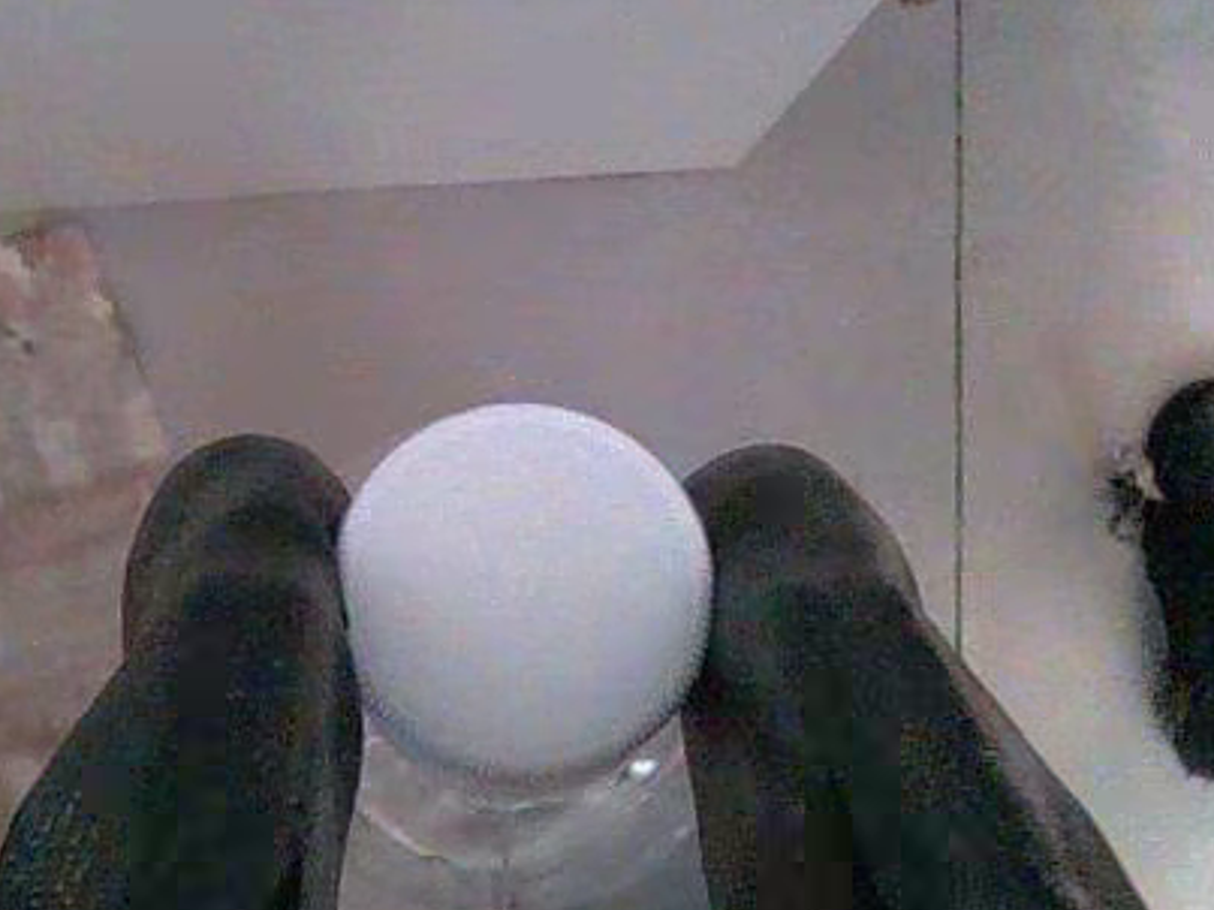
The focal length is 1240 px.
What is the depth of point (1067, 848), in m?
0.061
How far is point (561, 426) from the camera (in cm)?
8.8
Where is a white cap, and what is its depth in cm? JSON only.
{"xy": [522, 549], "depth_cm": 8.4}
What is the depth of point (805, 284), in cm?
60.3
